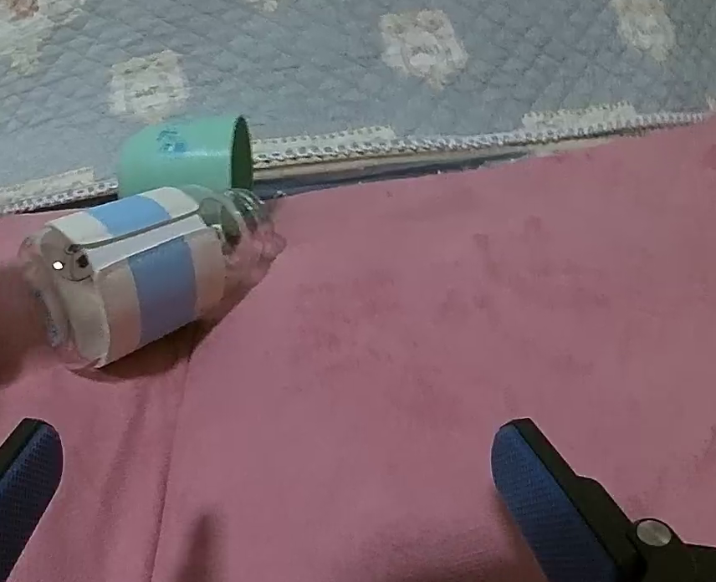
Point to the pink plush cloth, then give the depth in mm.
(447, 379), 204 mm
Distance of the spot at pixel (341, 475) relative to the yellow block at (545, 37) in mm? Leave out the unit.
Not in this picture.
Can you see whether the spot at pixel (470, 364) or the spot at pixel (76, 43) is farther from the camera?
spot at pixel (76, 43)
